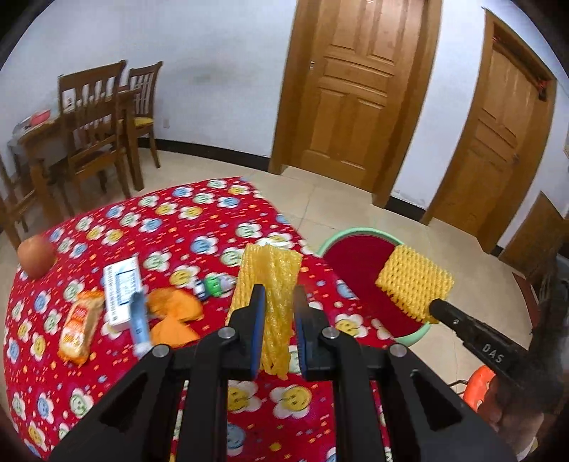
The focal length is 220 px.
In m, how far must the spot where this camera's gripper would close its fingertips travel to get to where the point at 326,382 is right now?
0.131

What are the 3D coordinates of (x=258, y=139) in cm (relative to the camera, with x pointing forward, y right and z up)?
(160.9, -18.7, 76.1)

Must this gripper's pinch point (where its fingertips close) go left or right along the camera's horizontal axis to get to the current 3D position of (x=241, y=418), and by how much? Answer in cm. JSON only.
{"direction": "left", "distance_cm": 3.6}

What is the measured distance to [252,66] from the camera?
1.241 meters

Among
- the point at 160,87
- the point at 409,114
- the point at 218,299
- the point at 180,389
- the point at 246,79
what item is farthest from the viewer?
the point at 160,87

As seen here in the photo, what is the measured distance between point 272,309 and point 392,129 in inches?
70.14

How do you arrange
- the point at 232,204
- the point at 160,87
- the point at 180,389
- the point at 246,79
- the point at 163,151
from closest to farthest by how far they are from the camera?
1. the point at 180,389
2. the point at 232,204
3. the point at 246,79
4. the point at 160,87
5. the point at 163,151

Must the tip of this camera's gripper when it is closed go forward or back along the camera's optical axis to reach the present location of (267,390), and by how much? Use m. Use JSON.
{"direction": "forward", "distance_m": 0.038}

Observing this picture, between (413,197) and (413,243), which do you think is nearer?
(413,243)

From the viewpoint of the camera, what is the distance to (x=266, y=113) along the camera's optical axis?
1460 mm

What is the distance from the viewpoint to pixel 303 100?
1.504m

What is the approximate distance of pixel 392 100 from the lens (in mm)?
1266

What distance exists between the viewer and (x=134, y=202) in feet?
1.151

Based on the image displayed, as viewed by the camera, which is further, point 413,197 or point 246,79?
point 413,197

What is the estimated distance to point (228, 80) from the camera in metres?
1.348

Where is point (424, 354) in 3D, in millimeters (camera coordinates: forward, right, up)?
(725, 643, -537)

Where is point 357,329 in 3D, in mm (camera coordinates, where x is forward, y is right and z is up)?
(232, 90, -112)

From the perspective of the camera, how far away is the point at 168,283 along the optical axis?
24.0 centimetres

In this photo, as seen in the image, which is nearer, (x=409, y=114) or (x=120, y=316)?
(x=120, y=316)

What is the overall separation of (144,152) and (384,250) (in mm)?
2336

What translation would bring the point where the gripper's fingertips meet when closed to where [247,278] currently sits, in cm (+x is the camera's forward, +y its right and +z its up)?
(1.3, -2.3, 0.6)

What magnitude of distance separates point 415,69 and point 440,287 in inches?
64.75

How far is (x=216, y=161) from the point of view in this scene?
178.7 centimetres

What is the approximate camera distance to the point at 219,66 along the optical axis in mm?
1283

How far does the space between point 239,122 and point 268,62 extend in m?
0.549

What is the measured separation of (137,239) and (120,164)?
1.116m

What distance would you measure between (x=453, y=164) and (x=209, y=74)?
2010 millimetres
